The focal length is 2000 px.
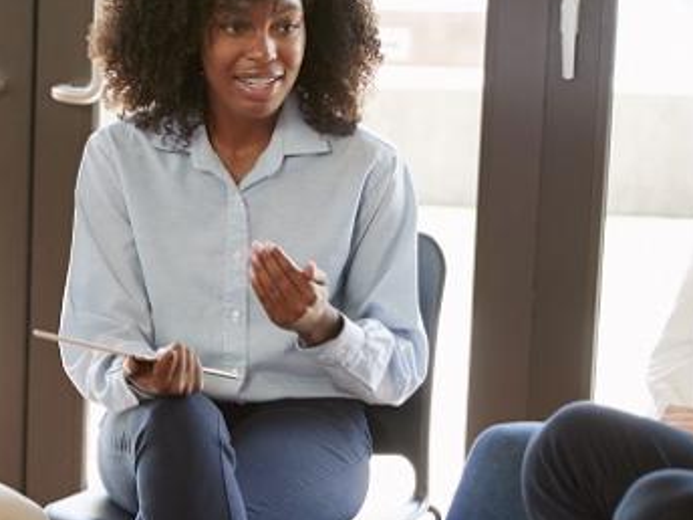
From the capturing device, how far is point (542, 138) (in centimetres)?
355

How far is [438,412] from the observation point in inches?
146

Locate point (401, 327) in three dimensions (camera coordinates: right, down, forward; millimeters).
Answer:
(76, 92, 2741)

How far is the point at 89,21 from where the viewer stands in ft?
12.2

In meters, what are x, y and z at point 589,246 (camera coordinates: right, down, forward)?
(0.43, -0.02, 3.56)

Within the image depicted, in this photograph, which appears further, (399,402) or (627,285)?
(627,285)

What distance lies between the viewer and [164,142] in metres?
2.85

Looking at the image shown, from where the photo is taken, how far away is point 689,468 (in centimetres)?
226

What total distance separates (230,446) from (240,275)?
12.0 inches

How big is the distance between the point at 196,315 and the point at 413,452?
1.18 ft

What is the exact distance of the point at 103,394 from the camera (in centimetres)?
266

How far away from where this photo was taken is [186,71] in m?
2.89

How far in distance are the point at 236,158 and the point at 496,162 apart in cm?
83

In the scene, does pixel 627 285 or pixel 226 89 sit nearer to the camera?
pixel 226 89

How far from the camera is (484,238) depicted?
3.61 metres

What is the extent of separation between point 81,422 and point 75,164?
501 millimetres

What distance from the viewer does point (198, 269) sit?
280cm

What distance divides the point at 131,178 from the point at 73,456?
3.84 feet

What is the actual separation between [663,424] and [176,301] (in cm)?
78

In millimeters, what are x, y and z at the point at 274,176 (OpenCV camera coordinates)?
(-101, -118, 2831)
